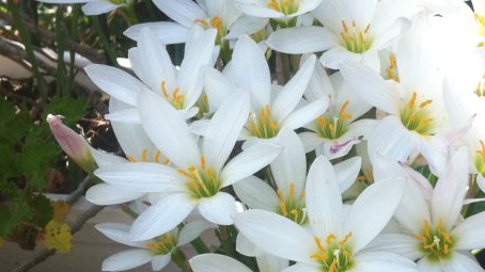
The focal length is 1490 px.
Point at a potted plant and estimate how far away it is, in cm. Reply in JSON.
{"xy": [343, 210], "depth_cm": 74.1}
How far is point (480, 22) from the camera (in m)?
0.812
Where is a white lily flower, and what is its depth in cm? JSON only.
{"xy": [187, 168], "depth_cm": 75.2}
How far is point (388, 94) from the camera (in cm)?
75.5
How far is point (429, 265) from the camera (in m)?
0.748
